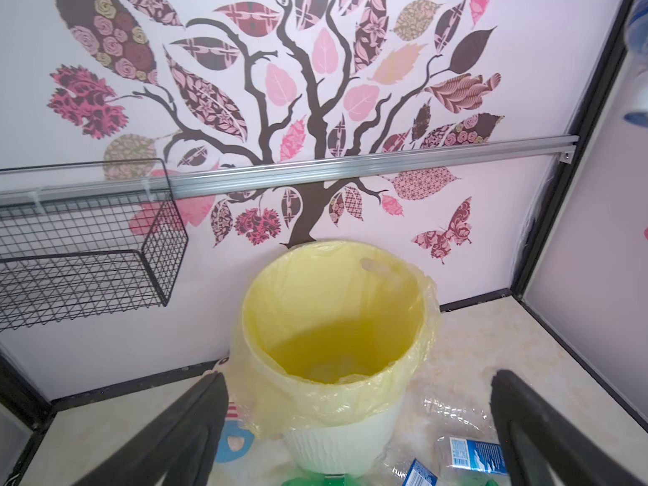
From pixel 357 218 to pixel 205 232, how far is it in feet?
0.989

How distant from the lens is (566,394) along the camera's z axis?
55.6cm

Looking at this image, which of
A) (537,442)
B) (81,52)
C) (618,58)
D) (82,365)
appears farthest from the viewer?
(82,365)

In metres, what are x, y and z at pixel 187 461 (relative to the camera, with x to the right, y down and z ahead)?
(-0.038, 0.058, 0.088)

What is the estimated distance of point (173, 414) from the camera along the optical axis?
0.262 ft

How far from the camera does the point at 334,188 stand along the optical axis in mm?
560

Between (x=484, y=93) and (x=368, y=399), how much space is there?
0.541 meters

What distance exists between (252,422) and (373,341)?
0.299 metres

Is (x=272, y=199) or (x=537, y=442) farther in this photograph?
(x=272, y=199)

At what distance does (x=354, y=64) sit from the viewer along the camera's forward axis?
440mm

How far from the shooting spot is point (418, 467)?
44.8 centimetres

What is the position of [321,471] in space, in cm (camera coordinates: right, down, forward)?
(0.0, 33.8, 46.6)

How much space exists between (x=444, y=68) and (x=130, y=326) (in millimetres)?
768

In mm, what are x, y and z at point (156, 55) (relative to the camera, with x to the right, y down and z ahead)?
(-224, -237, 395)

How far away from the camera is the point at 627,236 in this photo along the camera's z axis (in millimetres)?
520

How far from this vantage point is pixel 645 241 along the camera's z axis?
49.2cm

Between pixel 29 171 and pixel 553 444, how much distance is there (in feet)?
2.026

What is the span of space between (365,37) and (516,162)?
455 millimetres

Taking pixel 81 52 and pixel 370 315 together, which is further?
pixel 370 315

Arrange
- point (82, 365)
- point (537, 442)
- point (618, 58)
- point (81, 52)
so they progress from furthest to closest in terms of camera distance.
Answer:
point (82, 365) > point (618, 58) > point (81, 52) > point (537, 442)

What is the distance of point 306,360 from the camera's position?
614 millimetres

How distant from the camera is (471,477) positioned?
453 mm

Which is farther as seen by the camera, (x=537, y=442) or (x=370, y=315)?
(x=370, y=315)
